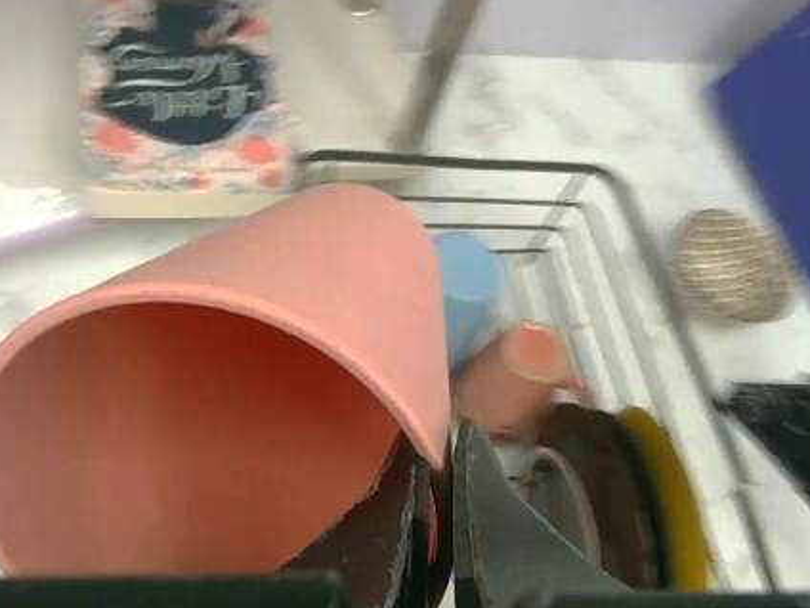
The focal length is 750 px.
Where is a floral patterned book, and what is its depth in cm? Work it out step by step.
Pixel: (182, 138)
Edge pixels: (83, 98), (277, 98)
Size in pixels = 277 - 83 = 194 px
Actual size ~ 12.5 cm
Distance = focal length * actual size / size in pixels = 750 * 12.5 / 194 = 48.3 cm
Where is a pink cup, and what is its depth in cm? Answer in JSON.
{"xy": [190, 415], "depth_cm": 18.4}
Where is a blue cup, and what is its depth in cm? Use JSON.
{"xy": [470, 270], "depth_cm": 46.4}
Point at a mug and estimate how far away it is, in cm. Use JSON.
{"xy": [509, 385], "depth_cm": 47.5}
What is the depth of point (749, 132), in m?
0.788
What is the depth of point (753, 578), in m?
0.580
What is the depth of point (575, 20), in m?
0.758
